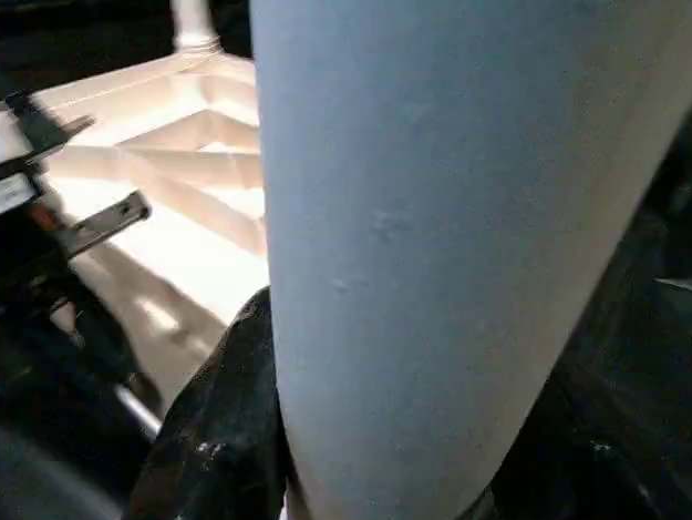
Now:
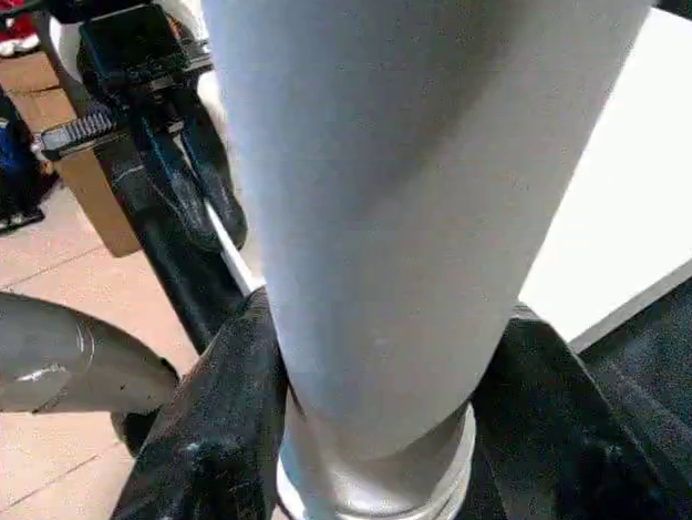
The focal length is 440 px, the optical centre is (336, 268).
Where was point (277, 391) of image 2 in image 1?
on the gripper
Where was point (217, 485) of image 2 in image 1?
on the gripper
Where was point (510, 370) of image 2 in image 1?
on the gripper
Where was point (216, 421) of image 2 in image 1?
on the gripper
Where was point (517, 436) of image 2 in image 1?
on the gripper
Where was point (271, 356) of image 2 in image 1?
on the gripper
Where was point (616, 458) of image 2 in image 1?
on the gripper
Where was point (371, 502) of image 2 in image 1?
out of view
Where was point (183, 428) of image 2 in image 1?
on the gripper
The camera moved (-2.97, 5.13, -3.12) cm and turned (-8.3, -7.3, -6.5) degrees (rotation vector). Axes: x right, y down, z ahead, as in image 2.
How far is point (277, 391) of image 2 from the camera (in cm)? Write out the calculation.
In image 1: it moves with the camera, so can't triangulate
Depth ≈ 7.8 cm
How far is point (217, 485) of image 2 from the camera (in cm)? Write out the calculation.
In image 1: it moves with the camera, so can't triangulate
Depth ≈ 6.1 cm
